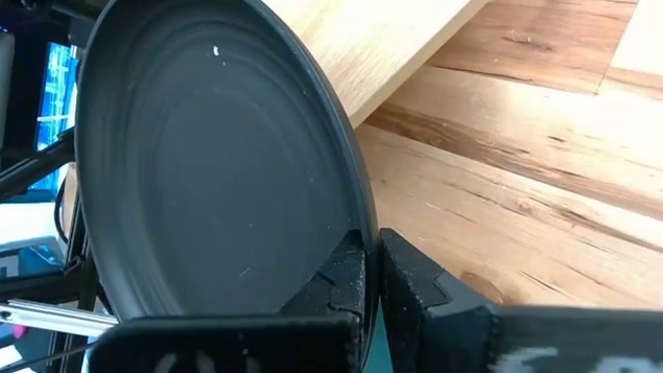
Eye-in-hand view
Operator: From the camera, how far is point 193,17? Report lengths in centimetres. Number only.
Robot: 13.2
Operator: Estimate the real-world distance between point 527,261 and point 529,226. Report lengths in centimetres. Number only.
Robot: 1.8
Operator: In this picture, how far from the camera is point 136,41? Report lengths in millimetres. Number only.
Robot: 149
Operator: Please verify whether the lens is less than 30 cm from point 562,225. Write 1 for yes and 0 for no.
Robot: 1
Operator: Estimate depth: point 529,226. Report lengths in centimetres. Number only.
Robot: 16.6
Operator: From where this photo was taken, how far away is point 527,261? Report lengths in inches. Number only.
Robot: 6.5
